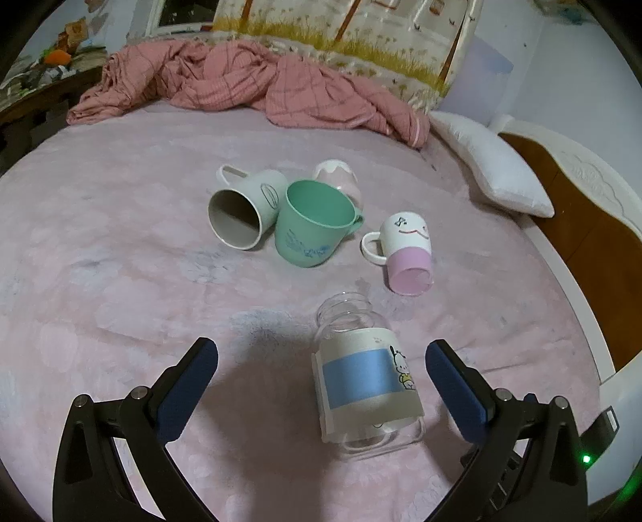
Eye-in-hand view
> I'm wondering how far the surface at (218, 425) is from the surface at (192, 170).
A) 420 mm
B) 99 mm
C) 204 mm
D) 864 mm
A
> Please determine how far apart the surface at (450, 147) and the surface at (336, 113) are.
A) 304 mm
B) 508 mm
B
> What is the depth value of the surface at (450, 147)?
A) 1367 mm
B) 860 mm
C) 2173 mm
B
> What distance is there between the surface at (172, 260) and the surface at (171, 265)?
7 mm
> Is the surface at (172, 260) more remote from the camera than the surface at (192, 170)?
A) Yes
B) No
B
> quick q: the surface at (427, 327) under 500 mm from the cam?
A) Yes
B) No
A
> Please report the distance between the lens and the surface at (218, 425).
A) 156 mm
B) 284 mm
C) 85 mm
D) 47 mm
A
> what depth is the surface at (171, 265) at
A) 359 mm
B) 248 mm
B
